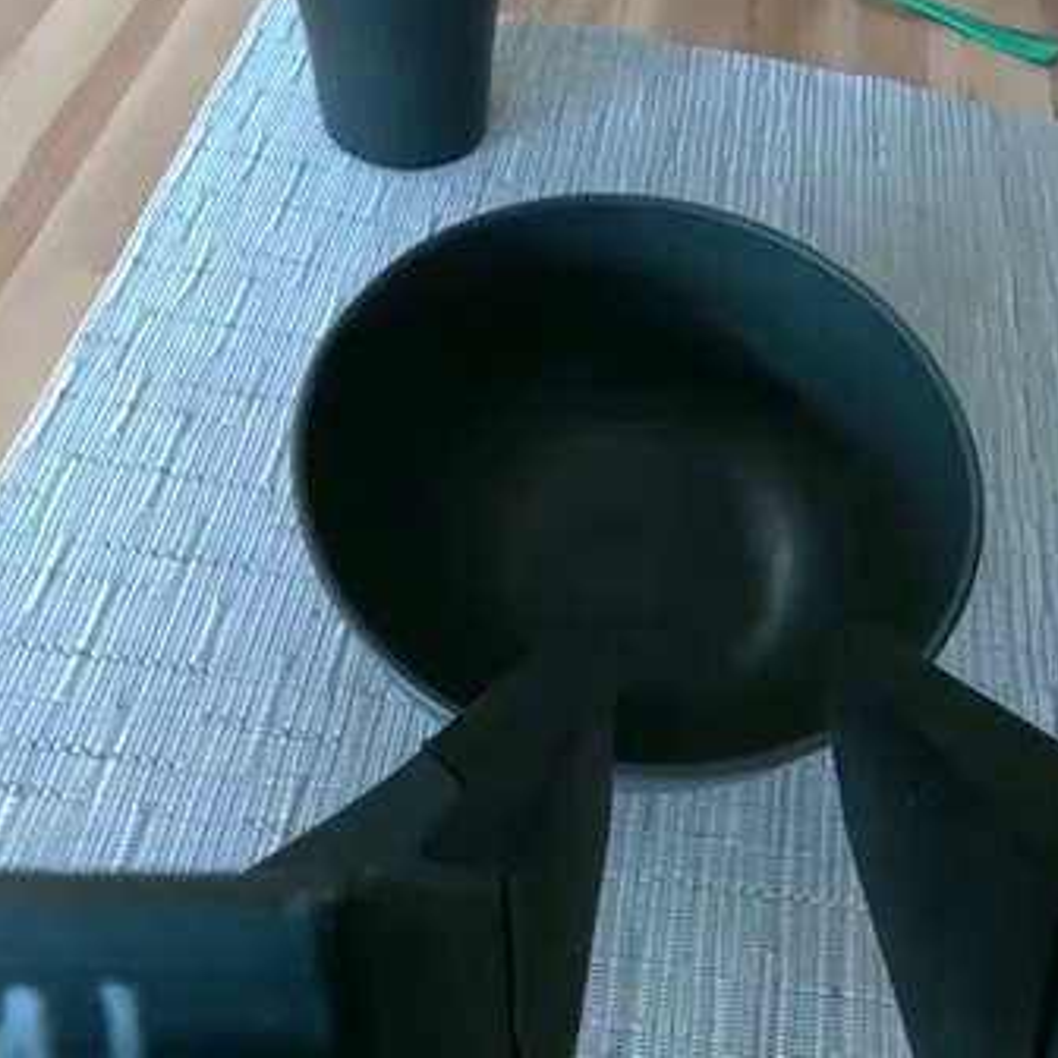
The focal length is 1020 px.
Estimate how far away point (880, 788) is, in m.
0.09
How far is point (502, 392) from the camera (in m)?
0.28
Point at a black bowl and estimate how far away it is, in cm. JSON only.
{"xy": [631, 442], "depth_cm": 29.6}
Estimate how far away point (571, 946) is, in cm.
7.9
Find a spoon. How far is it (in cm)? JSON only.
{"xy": [1043, 48], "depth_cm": 47.1}
